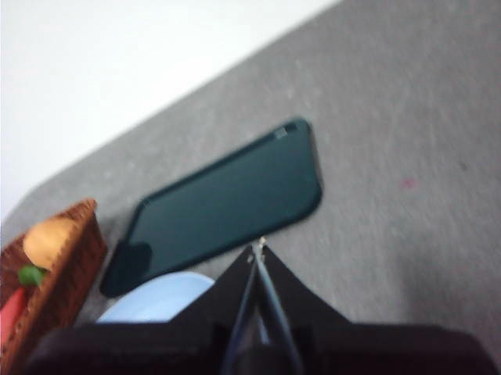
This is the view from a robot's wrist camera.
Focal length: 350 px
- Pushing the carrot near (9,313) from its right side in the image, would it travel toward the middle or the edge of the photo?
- The edge.
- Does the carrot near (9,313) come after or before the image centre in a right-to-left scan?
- After.
